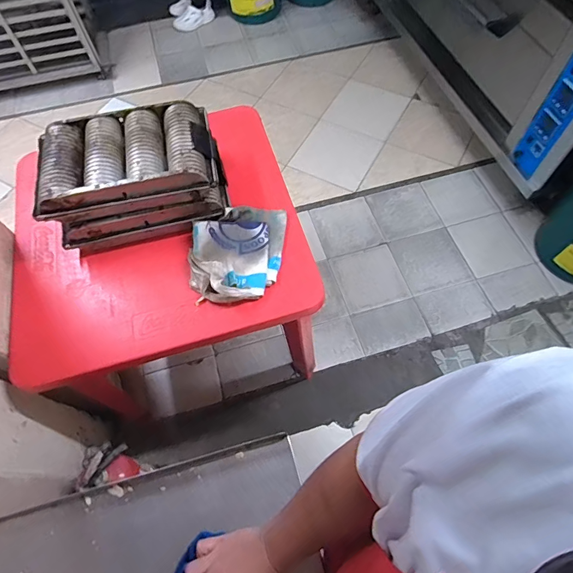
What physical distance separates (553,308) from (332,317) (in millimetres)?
965

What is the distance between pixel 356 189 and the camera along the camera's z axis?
207.3 centimetres

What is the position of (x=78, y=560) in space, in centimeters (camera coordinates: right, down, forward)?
(-30.9, 40.8, 58.7)

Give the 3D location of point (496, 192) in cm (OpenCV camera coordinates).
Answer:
(105.6, -47.4, 198.2)

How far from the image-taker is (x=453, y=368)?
160.5 cm

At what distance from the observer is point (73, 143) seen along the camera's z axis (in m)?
1.000

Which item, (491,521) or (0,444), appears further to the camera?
(0,444)

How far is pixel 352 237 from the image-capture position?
6.256 feet

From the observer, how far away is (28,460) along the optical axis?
942 mm

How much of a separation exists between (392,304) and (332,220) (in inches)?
20.64

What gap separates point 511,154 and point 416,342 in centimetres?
101.9

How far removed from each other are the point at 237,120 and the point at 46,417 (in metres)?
1.036

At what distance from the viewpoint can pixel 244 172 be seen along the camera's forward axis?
1.205 metres

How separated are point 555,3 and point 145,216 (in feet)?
5.638

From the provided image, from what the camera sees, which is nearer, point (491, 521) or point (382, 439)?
point (491, 521)

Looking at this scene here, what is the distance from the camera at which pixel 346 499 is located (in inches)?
17.35

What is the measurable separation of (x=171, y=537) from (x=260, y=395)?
0.942 meters

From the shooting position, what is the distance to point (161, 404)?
1.533 meters

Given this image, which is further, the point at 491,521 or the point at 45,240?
the point at 45,240

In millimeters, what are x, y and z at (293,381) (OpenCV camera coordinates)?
(29, 372, 1546)

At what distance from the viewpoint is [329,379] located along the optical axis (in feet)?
5.079

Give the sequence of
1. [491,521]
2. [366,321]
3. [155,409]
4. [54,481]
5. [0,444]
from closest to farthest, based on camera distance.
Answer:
[491,521] → [0,444] → [54,481] → [155,409] → [366,321]

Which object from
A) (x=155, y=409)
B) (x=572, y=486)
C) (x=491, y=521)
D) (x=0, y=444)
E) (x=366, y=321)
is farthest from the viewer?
(x=366, y=321)
